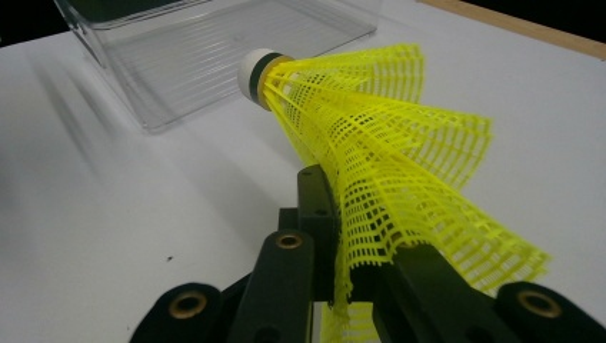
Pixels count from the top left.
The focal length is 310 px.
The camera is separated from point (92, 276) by 15.3 cm.
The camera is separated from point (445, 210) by 8.0 cm.
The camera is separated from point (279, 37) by 32.0 cm.
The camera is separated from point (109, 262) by 15.8 cm.
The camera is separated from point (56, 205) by 18.1 cm.
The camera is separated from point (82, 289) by 14.8 cm.
